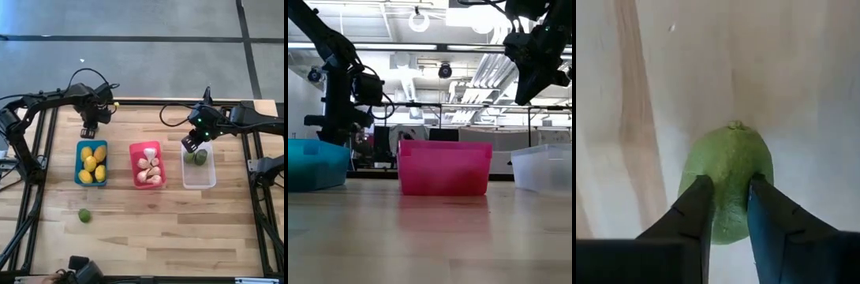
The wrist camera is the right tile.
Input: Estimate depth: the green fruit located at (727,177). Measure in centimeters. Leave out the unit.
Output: 10.8
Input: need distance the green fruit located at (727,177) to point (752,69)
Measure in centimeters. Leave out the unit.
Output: 5.6
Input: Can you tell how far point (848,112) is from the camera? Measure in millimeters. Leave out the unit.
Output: 134
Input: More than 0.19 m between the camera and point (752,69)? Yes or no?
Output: No
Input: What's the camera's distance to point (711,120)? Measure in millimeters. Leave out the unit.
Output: 138
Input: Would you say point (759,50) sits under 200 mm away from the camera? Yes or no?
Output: Yes
